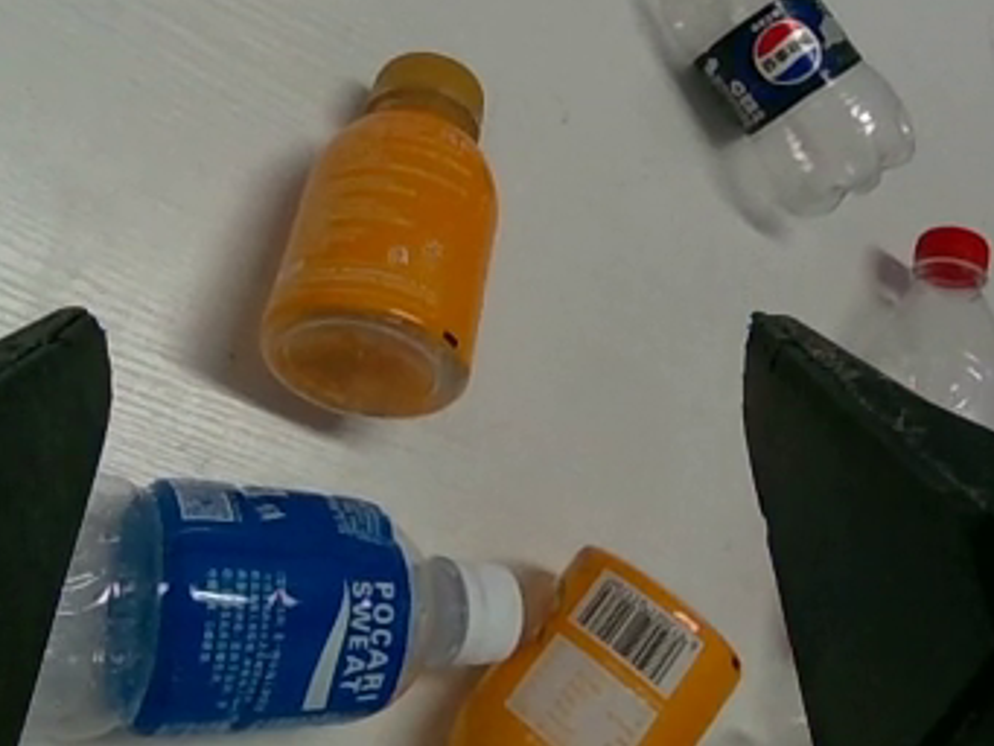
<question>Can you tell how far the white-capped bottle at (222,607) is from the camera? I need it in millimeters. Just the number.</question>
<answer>281</answer>
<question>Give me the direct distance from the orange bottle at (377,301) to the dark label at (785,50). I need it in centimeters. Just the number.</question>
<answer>23.1</answer>
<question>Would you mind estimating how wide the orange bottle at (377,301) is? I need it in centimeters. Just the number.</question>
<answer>5.9</answer>
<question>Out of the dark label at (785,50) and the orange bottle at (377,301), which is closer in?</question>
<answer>orange bottle</answer>
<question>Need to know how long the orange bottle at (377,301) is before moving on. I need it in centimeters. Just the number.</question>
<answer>12.1</answer>
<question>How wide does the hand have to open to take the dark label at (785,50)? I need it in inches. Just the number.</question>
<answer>2.1</answer>
